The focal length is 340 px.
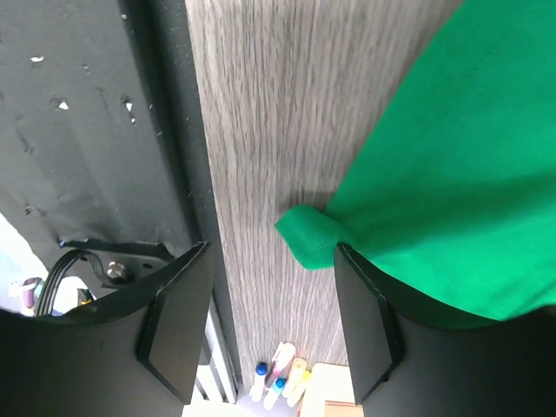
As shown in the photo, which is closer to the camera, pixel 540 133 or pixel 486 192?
pixel 540 133

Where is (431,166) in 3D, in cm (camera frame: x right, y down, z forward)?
(5.9, -1.6, 13.1)

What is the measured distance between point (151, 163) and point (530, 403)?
0.15 meters

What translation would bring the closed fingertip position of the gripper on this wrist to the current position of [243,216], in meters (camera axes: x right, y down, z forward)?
(-0.015, -0.014, 0.024)

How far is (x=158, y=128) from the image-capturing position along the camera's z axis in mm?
136

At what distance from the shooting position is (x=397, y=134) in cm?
12.3

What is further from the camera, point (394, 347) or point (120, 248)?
point (120, 248)

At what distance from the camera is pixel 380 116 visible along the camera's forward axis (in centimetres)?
12.0

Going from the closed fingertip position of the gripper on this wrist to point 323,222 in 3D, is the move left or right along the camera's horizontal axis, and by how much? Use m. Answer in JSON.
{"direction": "right", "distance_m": 0.023}

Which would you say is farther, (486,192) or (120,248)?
(120,248)

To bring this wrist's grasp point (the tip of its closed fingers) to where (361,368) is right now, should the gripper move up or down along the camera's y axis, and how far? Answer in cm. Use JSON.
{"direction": "down", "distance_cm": 2.9}

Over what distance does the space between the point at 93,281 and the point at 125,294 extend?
0.17m

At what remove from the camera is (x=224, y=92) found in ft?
0.40

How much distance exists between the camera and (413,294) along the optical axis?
8.8cm

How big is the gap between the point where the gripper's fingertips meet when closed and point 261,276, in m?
0.07

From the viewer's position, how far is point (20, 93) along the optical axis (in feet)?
0.42

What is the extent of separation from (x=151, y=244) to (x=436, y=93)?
6.57 inches

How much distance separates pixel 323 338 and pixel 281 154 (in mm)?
194

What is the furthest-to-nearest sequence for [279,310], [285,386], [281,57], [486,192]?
[285,386], [279,310], [486,192], [281,57]

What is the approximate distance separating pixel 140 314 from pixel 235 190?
0.310 ft

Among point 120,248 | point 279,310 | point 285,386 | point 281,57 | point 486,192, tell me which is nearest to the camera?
point 281,57

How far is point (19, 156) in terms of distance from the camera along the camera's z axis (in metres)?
0.15

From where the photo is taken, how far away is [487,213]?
14.2 cm

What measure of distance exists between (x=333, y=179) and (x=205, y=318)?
77mm

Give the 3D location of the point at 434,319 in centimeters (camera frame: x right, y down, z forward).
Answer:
(3.0, 2.2, 6.6)

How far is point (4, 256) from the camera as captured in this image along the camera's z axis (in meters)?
0.23

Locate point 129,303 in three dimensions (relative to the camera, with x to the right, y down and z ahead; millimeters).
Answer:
(-34, 22, 78)
